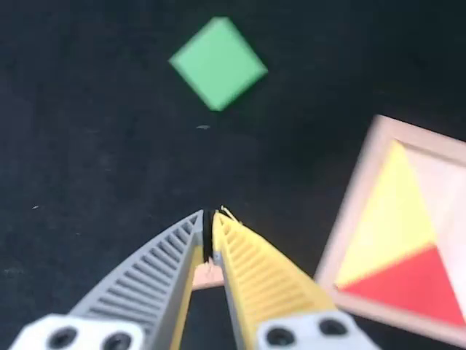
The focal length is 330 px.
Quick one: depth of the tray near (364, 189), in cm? 20 cm.
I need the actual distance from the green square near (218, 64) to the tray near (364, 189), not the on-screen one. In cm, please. 11 cm.
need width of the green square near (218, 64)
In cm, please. 4 cm.
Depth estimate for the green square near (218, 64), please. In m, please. 0.17 m.
